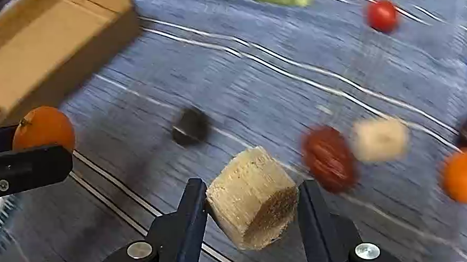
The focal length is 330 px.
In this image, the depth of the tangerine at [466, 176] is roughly 159 mm.
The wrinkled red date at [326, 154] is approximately 27 mm in width.
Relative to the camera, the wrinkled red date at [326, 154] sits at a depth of 184 mm.
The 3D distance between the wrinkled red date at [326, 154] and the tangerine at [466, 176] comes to 88 mm.
